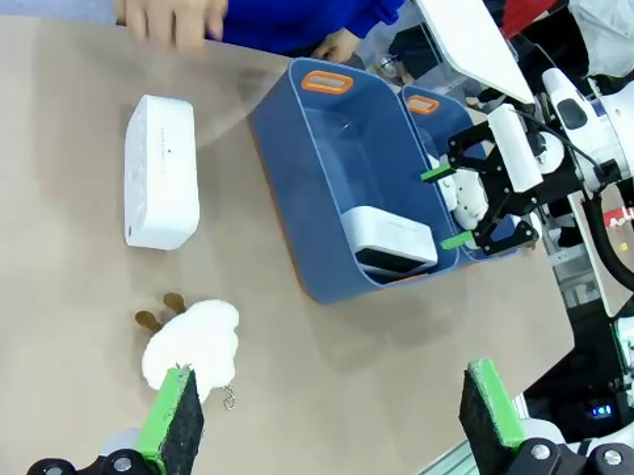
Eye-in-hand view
- I want to know how far the basket at (309, 179) is from the camera. Give it in inches. Reply in plain English.
- Approximately 19.2 inches.
- How do the spot at pixel (580, 428) and the spot at pixel (83, 462) compare, which is closer to the camera? Reply in plain English.
- The spot at pixel (83, 462) is closest.
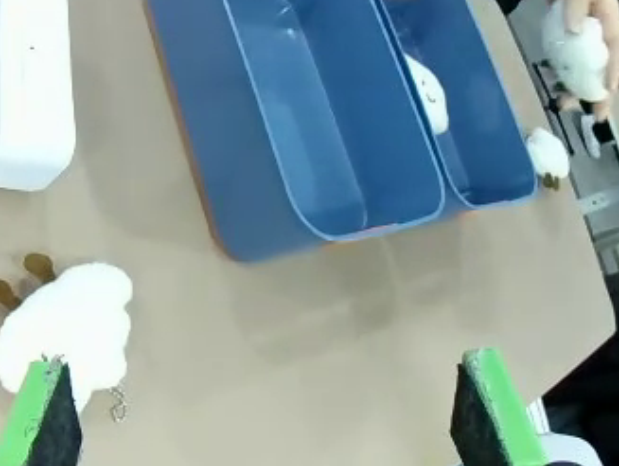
- I want to know how far the white box at (19, 74) is from the camera. Give it in inches. Reply in plain English.
- Approximately 14.3 inches.
- How do the spot at pixel (599, 334) and the spot at pixel (328, 402) compare, which is closer to the camera? Reply in plain English.
- The spot at pixel (328, 402) is closest.
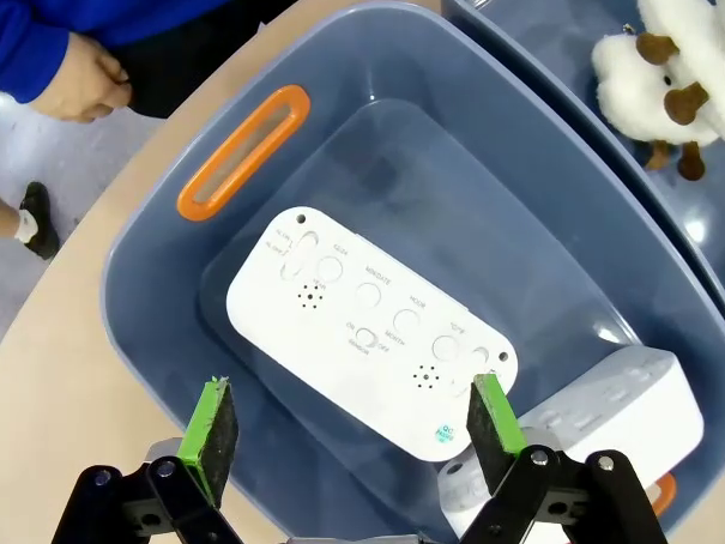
- I want to know how far the basket at (151, 269) is from the camera. Give it in inches. Reply in plain English.
- Approximately 7.7 inches.
- How do the spot at pixel (654, 49) and the spot at pixel (491, 167) compare, which is closer to the camera? Reply in plain English.
- The spot at pixel (654, 49) is closest.
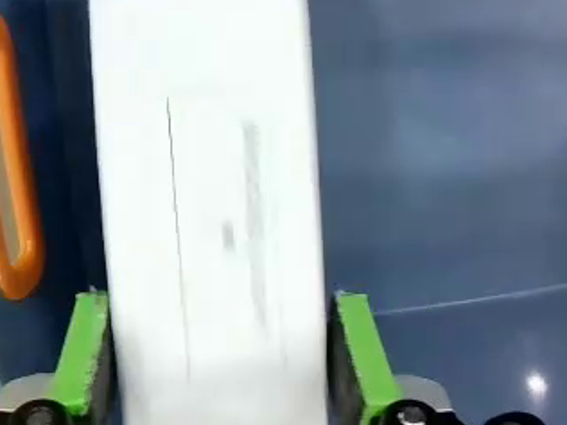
- I want to know how far the spot at pixel (200, 113) is from the camera. Give it in inches. Reply in plain English.
- Approximately 5.1 inches.
- How do the spot at pixel (160, 260) and the spot at pixel (424, 65) compare, which is closer to the camera? Reply in plain English.
- The spot at pixel (160, 260) is closest.
